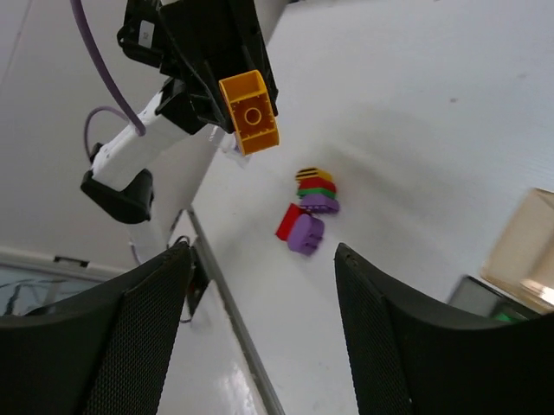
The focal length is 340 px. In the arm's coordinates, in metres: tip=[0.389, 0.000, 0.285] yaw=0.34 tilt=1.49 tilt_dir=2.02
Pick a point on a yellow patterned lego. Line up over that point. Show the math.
Yellow patterned lego: at (245, 90)
Going straight down, the gripper lands at: (516, 332)
Gap right in the picture ≈ -0.044 m
Gap up in the picture ≈ 0.155 m
Picture right, in the arm's axes = (cos(yaw), sin(yaw)) = (cos(0.34), sin(0.34)) = (0.943, 0.333)
Picture up, in the arm's axes = (-sin(yaw), cos(yaw)) = (-0.333, 0.943)
Move = gap right × picture right + gap up × picture up = -0.044 × (0.943, 0.333) + 0.155 × (-0.333, 0.943) = (-0.093, 0.132) m
New position = tip + move = (0.389, 0.000) + (-0.093, 0.132) = (0.296, 0.132) m
Length of the move = √((-0.093)² + 0.132²) = 0.161 m
Lined up to begin with (within 0.02 m)? 0.161 ≥ 0.02, so no
